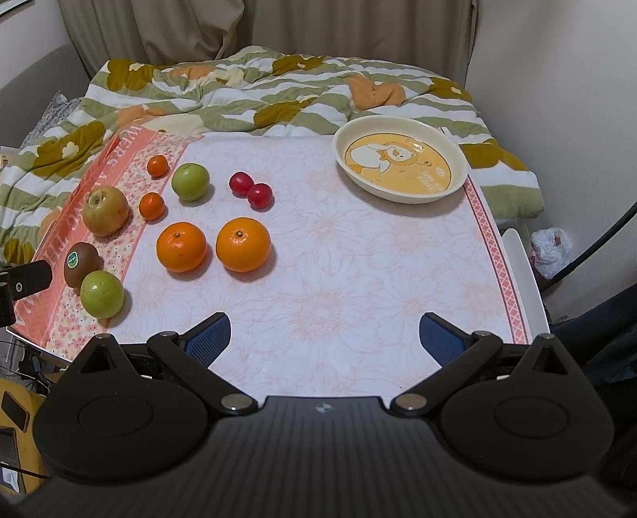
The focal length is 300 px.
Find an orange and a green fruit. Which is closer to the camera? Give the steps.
Orange: at (244, 245), depth ≈ 28.9 cm
Green fruit: at (191, 179), depth ≈ 35.3 cm
Compare the depths: 28.9 < 35.3
Closer: orange
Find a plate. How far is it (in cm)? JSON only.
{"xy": [403, 160], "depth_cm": 42.8}
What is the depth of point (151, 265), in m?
0.319
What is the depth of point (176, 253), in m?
0.286
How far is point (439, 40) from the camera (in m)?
1.165
